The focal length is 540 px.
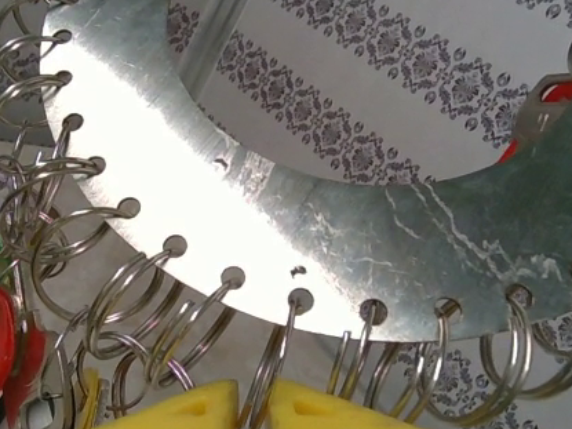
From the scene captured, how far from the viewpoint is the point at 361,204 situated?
0.093m

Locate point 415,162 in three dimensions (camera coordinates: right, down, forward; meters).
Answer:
(0.152, -0.062, 0.649)

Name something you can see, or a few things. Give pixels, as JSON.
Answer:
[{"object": "split rings", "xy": [142, 305]}, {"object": "keyring", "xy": [361, 236]}]

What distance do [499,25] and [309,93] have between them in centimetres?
25.4

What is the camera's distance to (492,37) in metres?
0.601

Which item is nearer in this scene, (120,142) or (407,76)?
(120,142)

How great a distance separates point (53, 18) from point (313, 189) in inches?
2.67

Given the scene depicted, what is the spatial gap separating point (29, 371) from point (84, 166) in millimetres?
43

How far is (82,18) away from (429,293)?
8.8 centimetres

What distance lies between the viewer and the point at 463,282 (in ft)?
0.297

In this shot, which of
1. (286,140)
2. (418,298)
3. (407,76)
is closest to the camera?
(418,298)

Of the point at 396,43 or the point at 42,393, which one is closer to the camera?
the point at 42,393

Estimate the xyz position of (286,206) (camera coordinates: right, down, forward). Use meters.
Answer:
(0.000, -0.001, 0.093)

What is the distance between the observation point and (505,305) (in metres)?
0.090

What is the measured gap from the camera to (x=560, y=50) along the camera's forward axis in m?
0.560

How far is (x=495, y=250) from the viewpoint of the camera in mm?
93

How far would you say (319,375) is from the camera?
0.619 meters

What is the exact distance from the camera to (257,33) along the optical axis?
0.812 m
